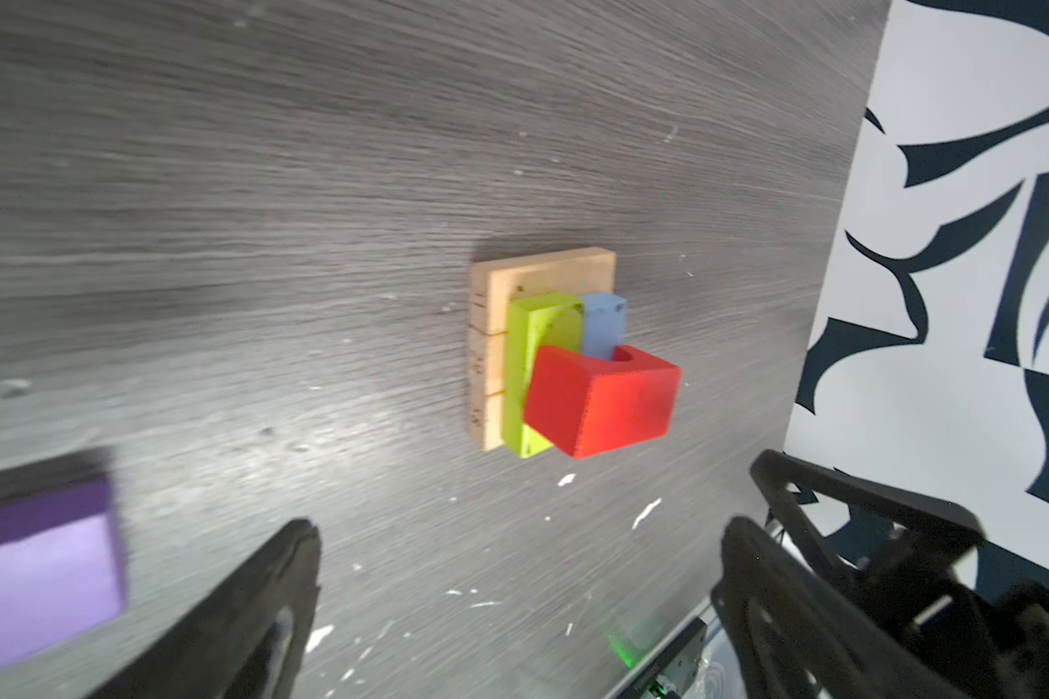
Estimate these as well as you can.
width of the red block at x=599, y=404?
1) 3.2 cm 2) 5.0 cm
1)
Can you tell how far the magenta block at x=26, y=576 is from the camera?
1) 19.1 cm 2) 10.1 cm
2)
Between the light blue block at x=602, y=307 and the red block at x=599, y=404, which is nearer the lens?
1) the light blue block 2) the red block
2)
